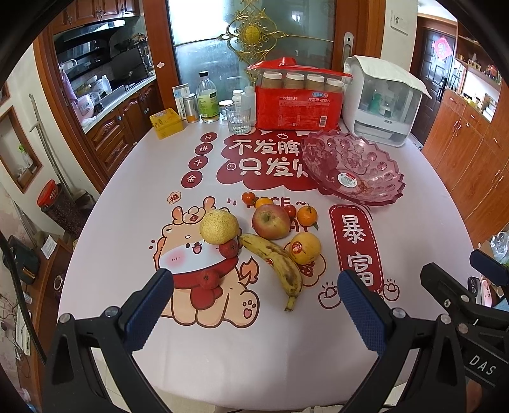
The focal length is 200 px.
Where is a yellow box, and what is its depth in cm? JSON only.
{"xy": [167, 122], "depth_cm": 59.5}
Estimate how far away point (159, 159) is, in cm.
53.3
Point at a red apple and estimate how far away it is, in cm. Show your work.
Location: (271, 220)
Edge pixels: (252, 222), (290, 222)
Apparent size = 290 - 252 = 38 px
Actual size ≈ 6.5 cm
Distance = focal length × actual size / apparent size = 200 × 6.5 / 38 = 34.2 cm
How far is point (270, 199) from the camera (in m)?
0.387
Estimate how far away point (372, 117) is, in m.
0.483
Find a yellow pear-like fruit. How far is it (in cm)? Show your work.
Location: (219, 225)
Edge pixels: (200, 227), (239, 227)
Apparent size = 239 - 200 = 39 px
Actual size ≈ 6.4 cm
Distance = focal length × actual size / apparent size = 200 × 6.4 / 39 = 32.8 cm
